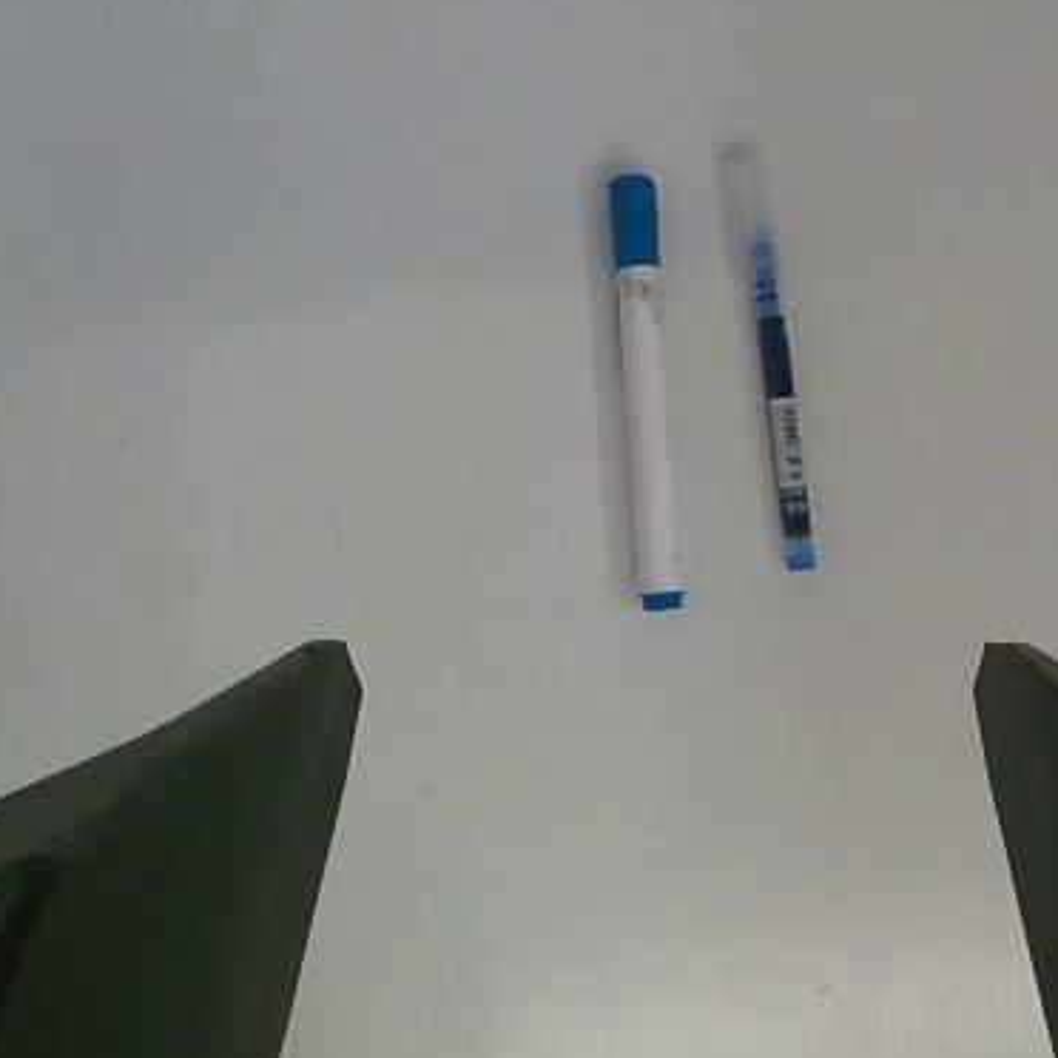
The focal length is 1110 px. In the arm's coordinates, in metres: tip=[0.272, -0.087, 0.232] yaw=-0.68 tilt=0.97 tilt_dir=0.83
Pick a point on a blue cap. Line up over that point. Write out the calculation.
Blue cap: pixel (629, 189)
Spot straight below the gripper: (604, 647)
Gap right in the image ≈ 0.007 m
Gap up in the image ≈ 0.151 m
Image right, in the arm's axes = (cos(yaw), sin(yaw)) = (cos(-0.68), sin(-0.68)) = (0.778, -0.629)
Image up, in the arm's axes = (-sin(yaw), cos(yaw)) = (0.629, 0.778)
Move = gap right * image right + gap up * image up = 0.007 * (0.778, -0.629) + 0.151 * (0.629, 0.778) = (0.100, 0.113) m
Target = tip + move = (0.272, -0.087) + (0.100, 0.113) = (0.372, 0.026) m
Length of the move = sqrt(0.100^2 + 0.113^2) = 0.151 m
Already lined up (within 0.02 m)? 0.151 >= 0.02, so no
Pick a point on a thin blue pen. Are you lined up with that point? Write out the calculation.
Thin blue pen: pixel (743, 166)
Spot straight below the gripper: (604, 647)
Gap right in the image ≈ 0.048 m
Gap up in the image ≈ 0.165 m
Image right, in the arm's axes = (cos(yaw), sin(yaw)) = (cos(-0.68), sin(-0.68)) = (0.778, -0.629)
Image up, in the arm's axes = (-sin(yaw), cos(yaw)) = (0.629, 0.778)
Move = gap right * image right + gap up * image up = 0.048 * (0.778, -0.629) + 0.165 * (0.629, 0.778) = (0.141, 0.098) m
Target = tip + move = (0.272, -0.087) + (0.141, 0.098) = (0.413, 0.011) m
Length of the move = sqrt(0.141^2 + 0.098^2) = 0.172 m
Lined up (within 0.02 m)? 0.172 >= 0.02, so no
